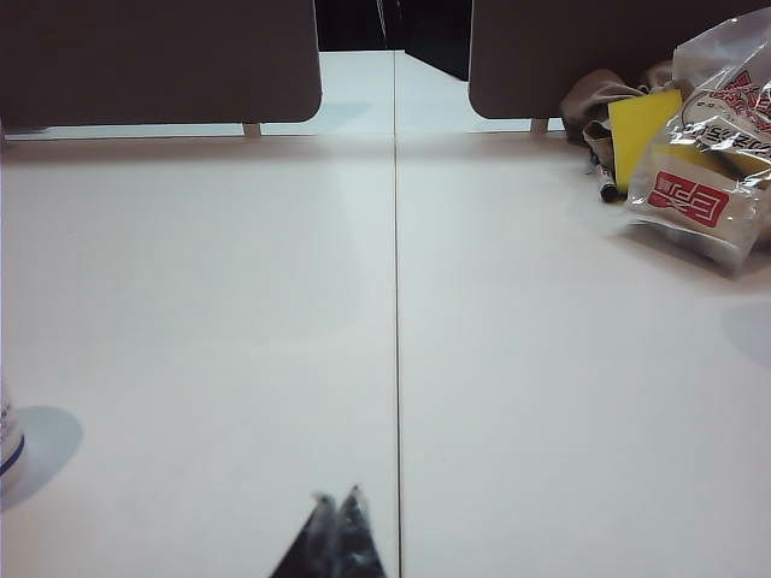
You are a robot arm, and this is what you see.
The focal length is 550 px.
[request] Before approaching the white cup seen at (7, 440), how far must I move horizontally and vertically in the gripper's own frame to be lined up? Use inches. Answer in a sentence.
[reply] The alignment correction needed for the white cup seen at (7, 440) in gripper coordinates is 7.3 inches left and 5.0 inches down.
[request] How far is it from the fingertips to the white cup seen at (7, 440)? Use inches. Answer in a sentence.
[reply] The white cup seen at (7, 440) sits 10.1 inches from the gripper's fingertips.
